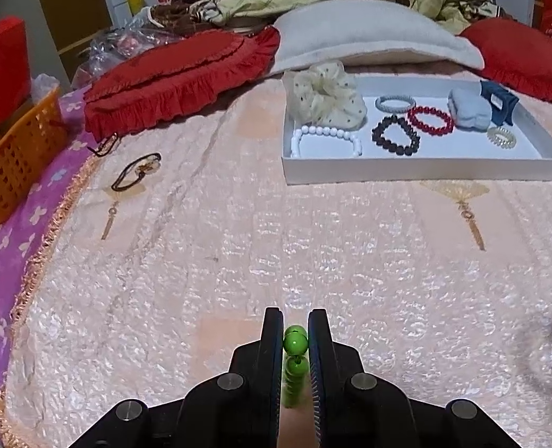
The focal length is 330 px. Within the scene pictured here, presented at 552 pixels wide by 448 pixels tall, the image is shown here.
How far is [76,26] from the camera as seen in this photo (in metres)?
1.042

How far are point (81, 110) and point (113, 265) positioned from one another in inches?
21.83

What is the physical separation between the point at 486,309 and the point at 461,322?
26 millimetres

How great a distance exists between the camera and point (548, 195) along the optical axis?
0.268 metres

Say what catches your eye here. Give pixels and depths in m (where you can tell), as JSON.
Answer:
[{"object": "green bead bracelet", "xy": [296, 342]}, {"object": "bed", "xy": [350, 240], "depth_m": 0.271}]

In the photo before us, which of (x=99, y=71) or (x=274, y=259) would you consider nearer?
(x=274, y=259)

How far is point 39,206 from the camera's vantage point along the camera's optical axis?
414mm

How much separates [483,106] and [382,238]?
24.9 centimetres

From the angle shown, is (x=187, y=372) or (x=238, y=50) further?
(x=238, y=50)

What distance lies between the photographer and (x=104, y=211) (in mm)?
362

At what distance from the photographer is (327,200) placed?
0.311 metres

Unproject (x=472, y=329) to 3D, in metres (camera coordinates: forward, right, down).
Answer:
(0.195, 0.140, 0.074)

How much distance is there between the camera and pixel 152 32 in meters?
0.835

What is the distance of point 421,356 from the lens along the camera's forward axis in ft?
0.627

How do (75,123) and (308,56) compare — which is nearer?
(308,56)

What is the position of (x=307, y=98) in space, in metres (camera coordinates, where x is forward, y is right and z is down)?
(0.389, 0.038, -0.157)

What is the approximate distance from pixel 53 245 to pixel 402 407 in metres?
0.412

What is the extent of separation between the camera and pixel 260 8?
813 mm
